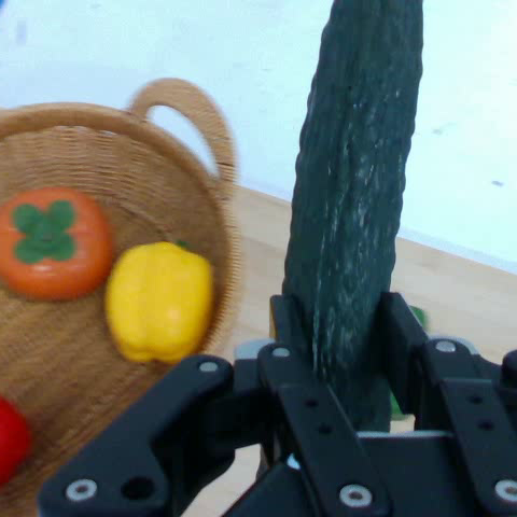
The yellow bell pepper seen at 159,299 is roughly 7.5cm across.
The orange persimmon seen at 51,245 sits 46.7cm from the camera.
The z-distance from the camera to the long dark green cucumber seen at 357,193 is 17.7cm.
